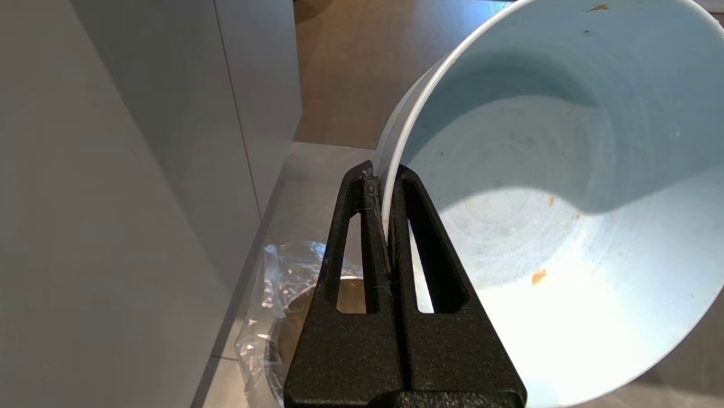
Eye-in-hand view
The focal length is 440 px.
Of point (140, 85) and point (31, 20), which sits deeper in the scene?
point (140, 85)
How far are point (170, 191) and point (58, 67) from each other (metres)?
0.203m
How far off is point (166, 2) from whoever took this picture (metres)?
0.427m
